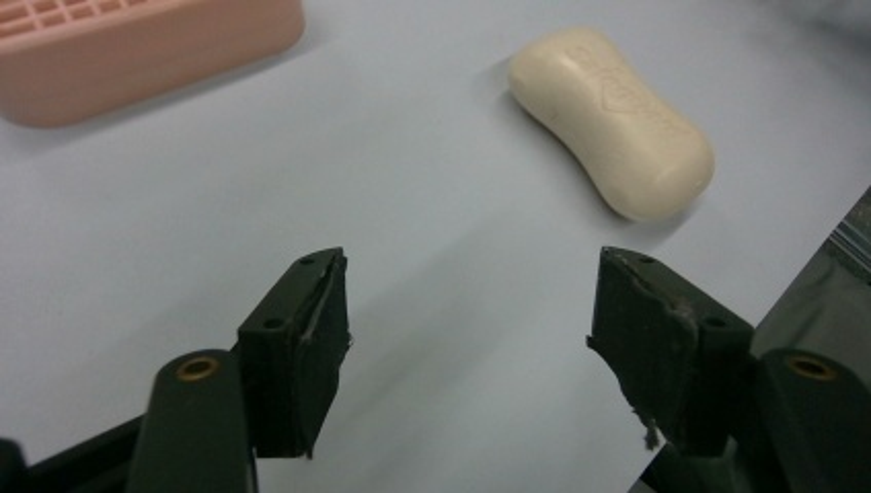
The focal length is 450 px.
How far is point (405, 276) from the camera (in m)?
0.163
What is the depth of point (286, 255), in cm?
15.9
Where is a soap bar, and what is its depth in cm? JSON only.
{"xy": [641, 150], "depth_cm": 16.9}
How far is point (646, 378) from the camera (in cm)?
8.1
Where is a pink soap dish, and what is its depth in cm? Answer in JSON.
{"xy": [95, 54], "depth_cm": 14.9}
